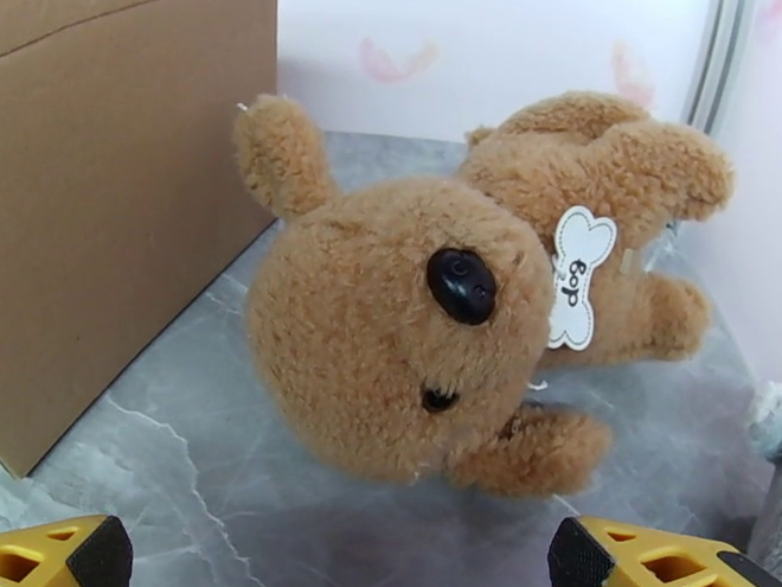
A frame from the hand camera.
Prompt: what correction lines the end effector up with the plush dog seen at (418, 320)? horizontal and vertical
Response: 1.9 centimetres to the right, then 1.9 centimetres up

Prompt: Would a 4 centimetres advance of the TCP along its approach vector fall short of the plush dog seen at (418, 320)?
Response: Yes

